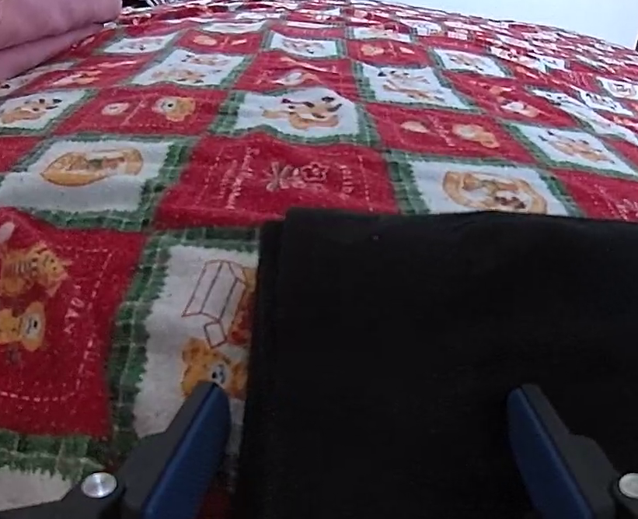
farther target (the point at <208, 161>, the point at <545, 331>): The point at <208, 161>
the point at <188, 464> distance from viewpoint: 3.4 inches
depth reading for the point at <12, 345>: 5.0 inches
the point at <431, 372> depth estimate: 4.4 inches
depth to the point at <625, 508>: 2.3 inches
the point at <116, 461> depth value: 4.1 inches
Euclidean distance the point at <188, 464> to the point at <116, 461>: 1.2 inches
